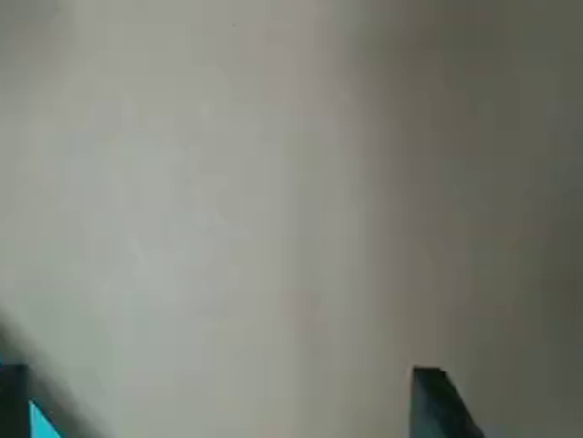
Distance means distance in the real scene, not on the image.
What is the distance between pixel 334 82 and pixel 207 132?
12.6cm

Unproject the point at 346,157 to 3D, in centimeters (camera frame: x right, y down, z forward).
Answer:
(5.1, -5.8, 60.8)

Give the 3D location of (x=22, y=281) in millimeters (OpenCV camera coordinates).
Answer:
(-265, 61, 632)

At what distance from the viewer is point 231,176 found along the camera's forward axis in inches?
24.02

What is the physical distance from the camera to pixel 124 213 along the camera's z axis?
617 millimetres

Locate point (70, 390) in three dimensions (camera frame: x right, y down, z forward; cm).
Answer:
(-22.4, 17.3, 66.1)

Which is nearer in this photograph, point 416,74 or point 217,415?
point 416,74

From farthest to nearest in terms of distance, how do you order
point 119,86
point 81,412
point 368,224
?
point 81,412 > point 368,224 > point 119,86

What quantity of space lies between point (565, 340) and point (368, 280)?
0.669 feet

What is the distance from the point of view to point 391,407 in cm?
67.1

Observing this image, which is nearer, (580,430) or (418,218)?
(418,218)

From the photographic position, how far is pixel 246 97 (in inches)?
23.31

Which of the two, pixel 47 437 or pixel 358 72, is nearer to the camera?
pixel 358 72

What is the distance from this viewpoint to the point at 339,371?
0.661m

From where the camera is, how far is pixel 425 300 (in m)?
0.644

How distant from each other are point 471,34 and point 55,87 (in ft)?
1.264

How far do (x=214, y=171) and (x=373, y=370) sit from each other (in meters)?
0.253

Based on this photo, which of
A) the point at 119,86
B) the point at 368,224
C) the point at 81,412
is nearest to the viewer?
the point at 119,86

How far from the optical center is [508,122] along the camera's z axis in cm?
60.3

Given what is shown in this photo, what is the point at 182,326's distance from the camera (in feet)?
2.120

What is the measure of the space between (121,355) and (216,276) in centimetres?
12.8

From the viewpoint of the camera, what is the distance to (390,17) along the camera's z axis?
57.6 cm

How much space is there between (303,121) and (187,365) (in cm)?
26.9
